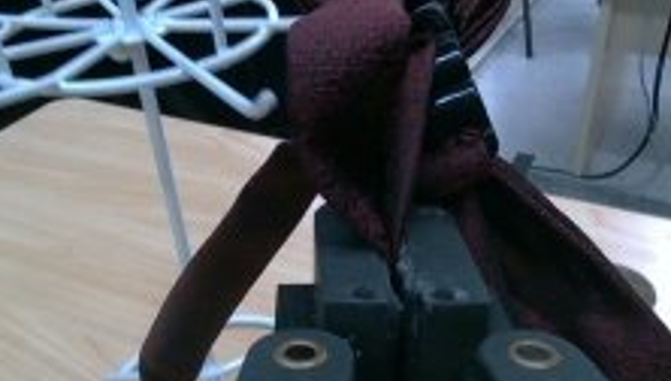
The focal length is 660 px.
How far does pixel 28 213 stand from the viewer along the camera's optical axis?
503 millimetres

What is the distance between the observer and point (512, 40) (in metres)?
2.415

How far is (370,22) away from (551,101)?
205.7 centimetres

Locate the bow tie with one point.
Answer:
(397,49)

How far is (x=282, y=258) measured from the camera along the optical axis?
43.2 cm

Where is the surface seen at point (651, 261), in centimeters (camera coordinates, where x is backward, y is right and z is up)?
(-40.3, 19.3, -4.4)

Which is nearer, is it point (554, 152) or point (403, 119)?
point (403, 119)

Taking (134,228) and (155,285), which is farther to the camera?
(134,228)

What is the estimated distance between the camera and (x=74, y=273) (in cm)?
43.7

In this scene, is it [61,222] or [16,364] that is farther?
[61,222]

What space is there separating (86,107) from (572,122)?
5.145 ft

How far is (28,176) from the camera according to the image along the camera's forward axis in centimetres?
55.0

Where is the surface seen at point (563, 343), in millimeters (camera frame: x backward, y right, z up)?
(-72, 25, -17)

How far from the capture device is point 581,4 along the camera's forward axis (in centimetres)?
262.9

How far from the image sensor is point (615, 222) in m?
0.437

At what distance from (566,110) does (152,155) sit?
1653mm

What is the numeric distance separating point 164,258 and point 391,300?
0.384m

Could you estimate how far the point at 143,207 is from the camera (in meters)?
0.497
